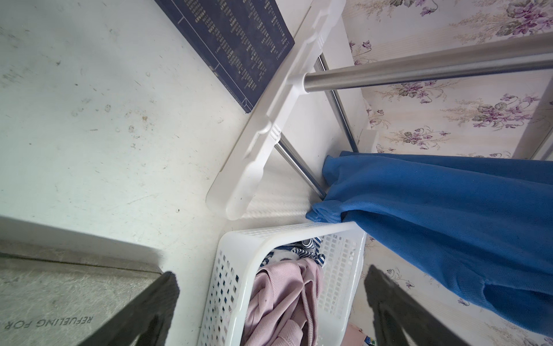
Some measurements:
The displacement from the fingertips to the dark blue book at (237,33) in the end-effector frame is 4.3cm to the left, 12.1cm up and 21.2cm forward.
